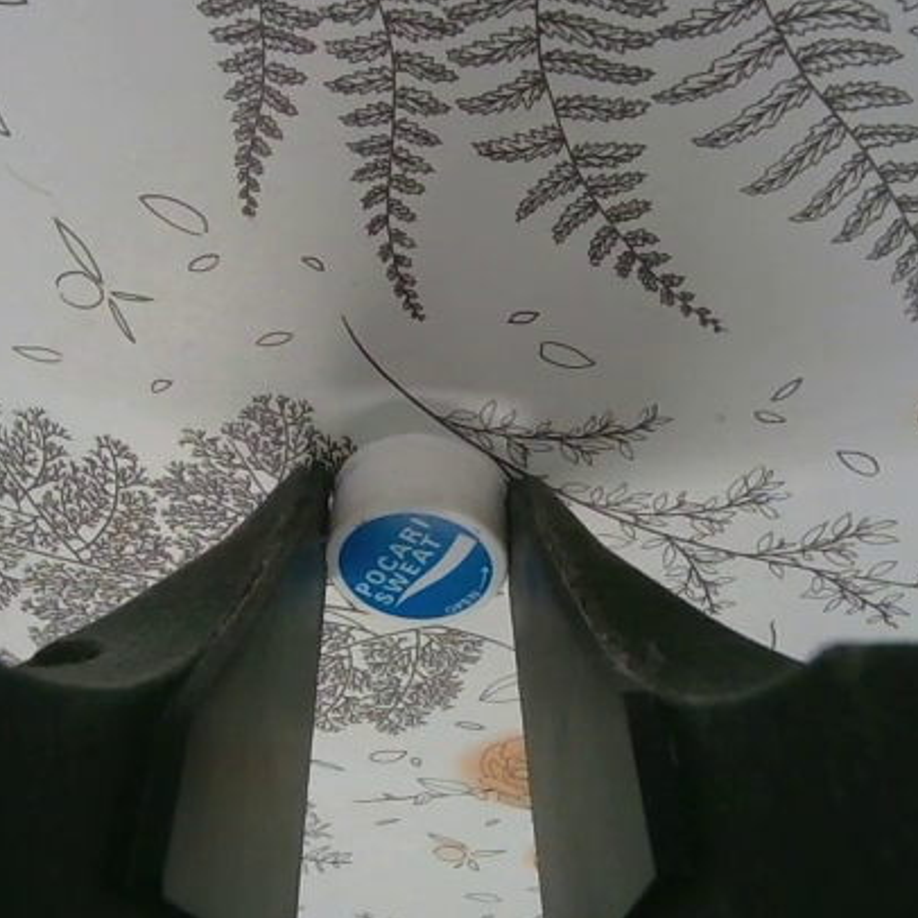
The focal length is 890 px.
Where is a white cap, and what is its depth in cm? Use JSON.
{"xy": [417, 521], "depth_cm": 13.6}
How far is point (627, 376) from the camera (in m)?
0.135
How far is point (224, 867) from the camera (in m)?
0.075
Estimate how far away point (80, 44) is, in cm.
11.1
